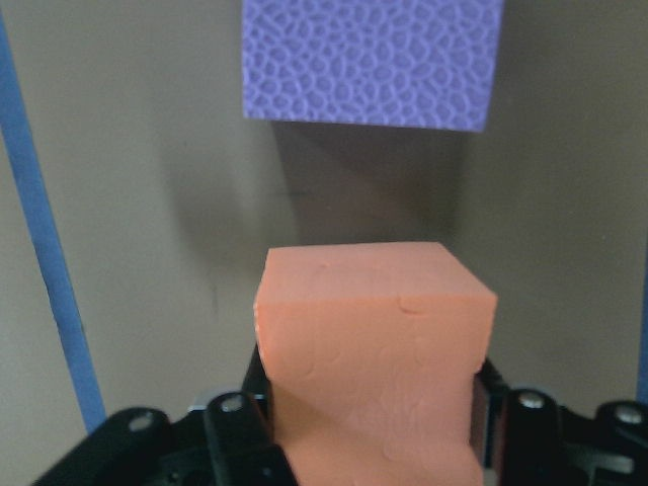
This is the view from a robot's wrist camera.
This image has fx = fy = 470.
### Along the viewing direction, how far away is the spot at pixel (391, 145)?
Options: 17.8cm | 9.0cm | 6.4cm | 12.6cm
17.8cm

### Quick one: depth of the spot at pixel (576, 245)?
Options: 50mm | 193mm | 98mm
193mm

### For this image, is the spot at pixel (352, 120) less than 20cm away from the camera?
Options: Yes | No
Yes

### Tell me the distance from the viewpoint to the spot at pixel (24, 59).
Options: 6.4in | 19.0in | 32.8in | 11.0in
6.4in

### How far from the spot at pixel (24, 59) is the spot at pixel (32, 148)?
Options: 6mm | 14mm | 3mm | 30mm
30mm

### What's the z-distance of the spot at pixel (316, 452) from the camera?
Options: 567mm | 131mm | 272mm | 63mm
131mm

